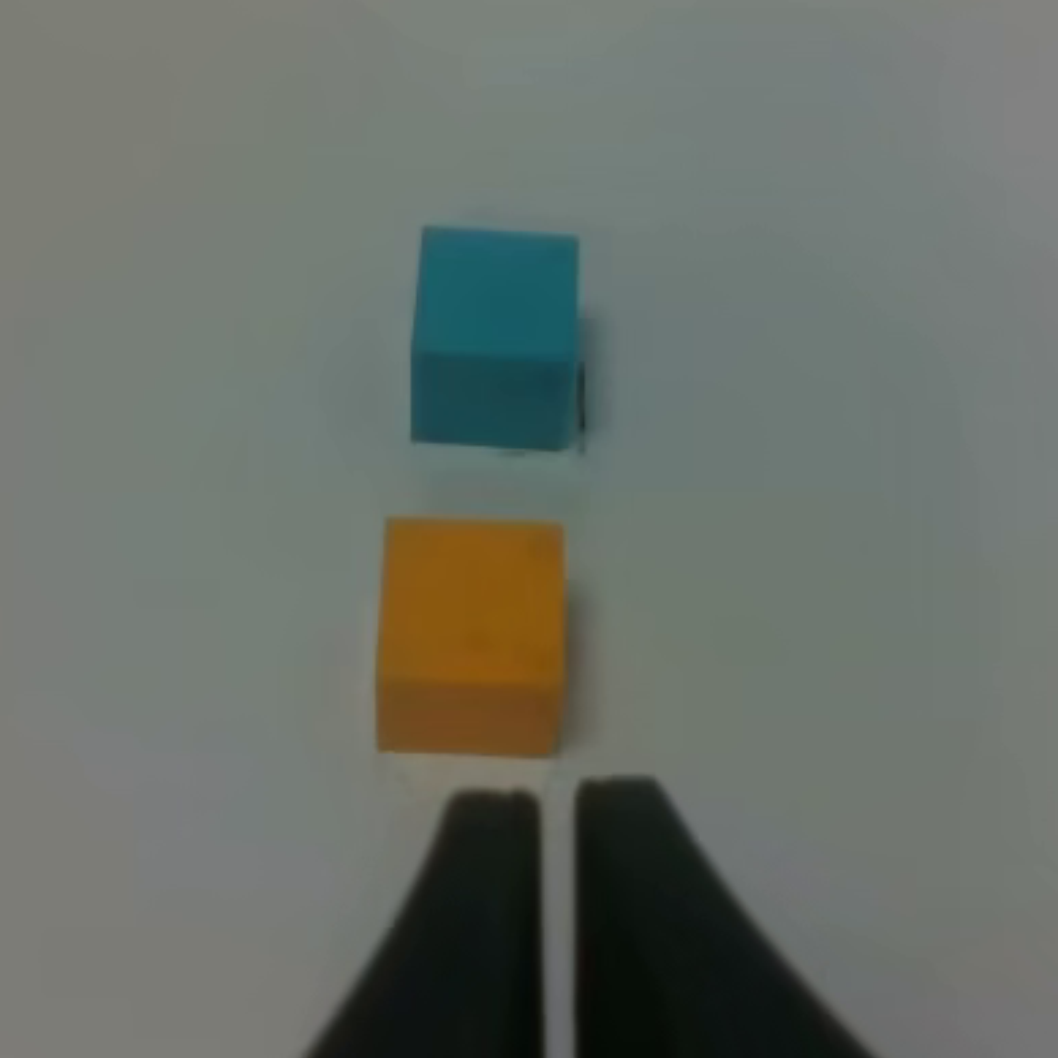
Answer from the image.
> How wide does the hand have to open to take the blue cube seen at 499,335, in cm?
Maybe 4.1 cm.
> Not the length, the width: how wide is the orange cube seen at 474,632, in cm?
It measures about 4.0 cm.
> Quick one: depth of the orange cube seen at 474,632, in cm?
About 35.7 cm from the camera.
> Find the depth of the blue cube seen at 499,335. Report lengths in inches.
Depth: 15.9 in.
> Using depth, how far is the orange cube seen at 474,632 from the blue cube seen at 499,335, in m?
Approximately 0.083 m.
